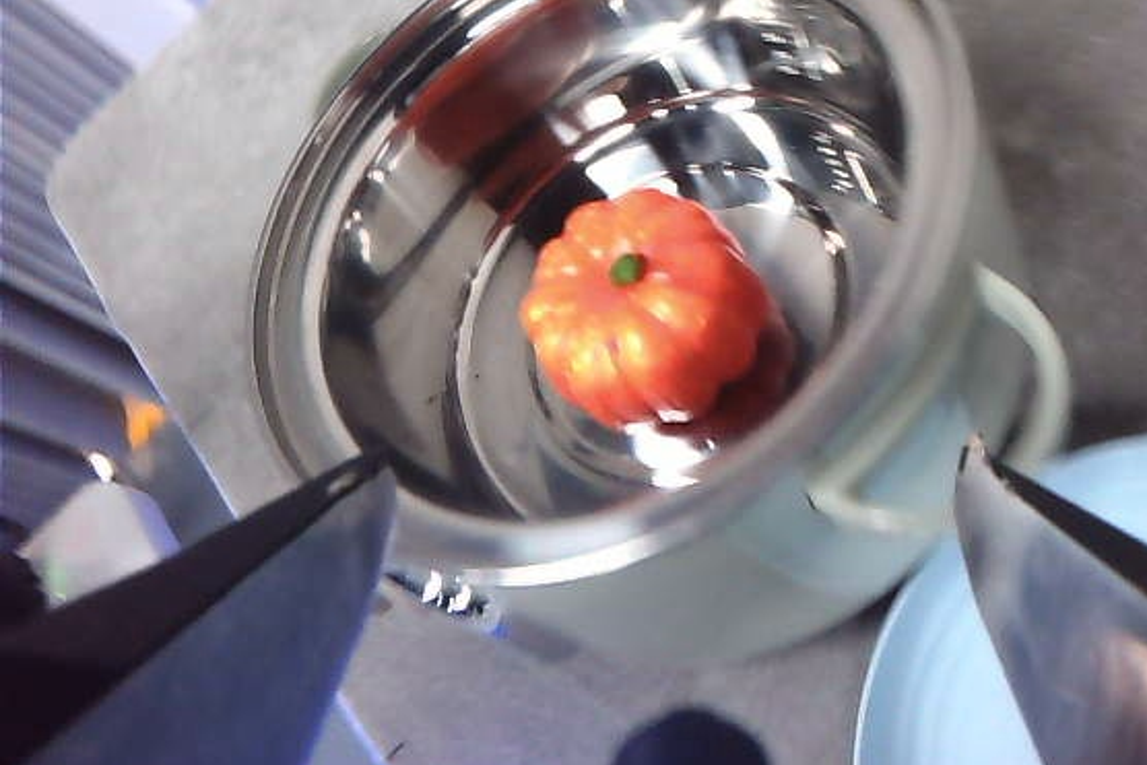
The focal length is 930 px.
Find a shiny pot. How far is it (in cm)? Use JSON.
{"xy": [475, 116], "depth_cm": 36.4}
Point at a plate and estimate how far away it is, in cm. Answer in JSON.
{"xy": [952, 691], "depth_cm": 29.7}
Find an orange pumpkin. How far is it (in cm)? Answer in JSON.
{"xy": [640, 306], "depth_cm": 28.9}
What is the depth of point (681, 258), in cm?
29.5
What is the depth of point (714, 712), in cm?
32.8
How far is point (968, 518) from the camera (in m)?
0.12
